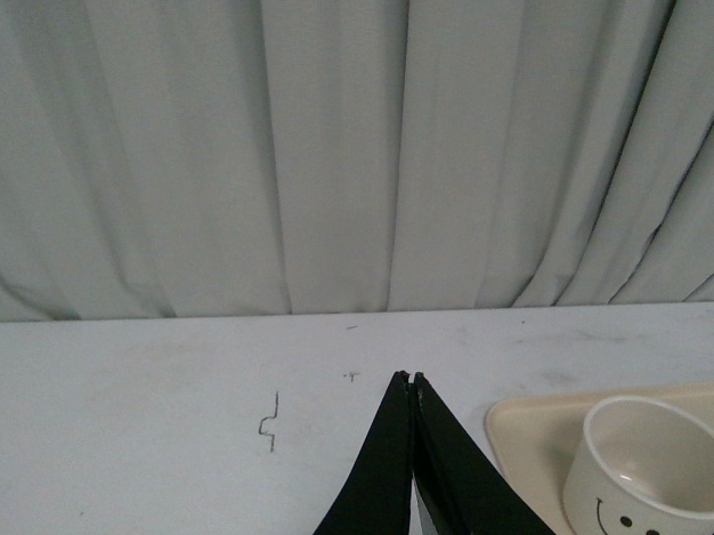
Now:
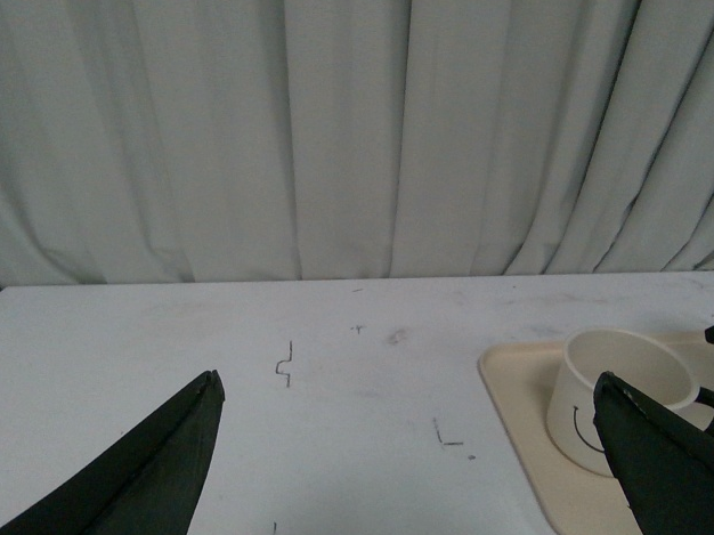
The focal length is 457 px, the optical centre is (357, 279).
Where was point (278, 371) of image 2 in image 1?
[262, 431]
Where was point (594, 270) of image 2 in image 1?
[610, 302]
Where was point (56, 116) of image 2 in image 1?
[8, 148]
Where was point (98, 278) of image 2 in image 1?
[71, 314]
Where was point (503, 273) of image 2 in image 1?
[511, 305]
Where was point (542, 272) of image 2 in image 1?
[553, 304]
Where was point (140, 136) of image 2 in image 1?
[106, 167]
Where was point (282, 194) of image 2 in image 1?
[266, 227]
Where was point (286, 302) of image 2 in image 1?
[274, 343]
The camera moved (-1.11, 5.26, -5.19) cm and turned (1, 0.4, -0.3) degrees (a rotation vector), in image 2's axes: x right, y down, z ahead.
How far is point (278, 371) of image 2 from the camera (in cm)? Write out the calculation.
Match in image 1: (262, 431)
Lens distortion: small
With the camera's turn undone = (262, 431) rotated by (-1, -0.4, 0.3) degrees = (257, 440)
Parallax in y = 440 - 371 = 69 px
Pixels from centre = 440 - 279 = 161 px
Depth = (focal length * move down - pixels from centre * move ahead) / parallax = (457 * 5.26 - 161 * (-5.19)) / 69 = (2403.82 - (-835.59)) / 69 = 3239.41 / 69 = 46.9 cm
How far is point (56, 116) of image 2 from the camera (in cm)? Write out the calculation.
Match in image 1: (8, 148)
Lens distortion: small
With the camera's turn undone = (8, 148) rotated by (-1, -0.4, 0.3) degrees = (5, 154)
Parallax in x = 5 - 56 = -51 px
Pixels from centre = 5 - 357 = -352 px
Depth = (focal length * move right - pixels from centre * move ahead) / parallax = (457 * (-1.11) - (-352) * (-5.19)) / (-51) = (-507.27 - 1826.88) / (-51) = -2334.15 / (-51) = 45.8 cm
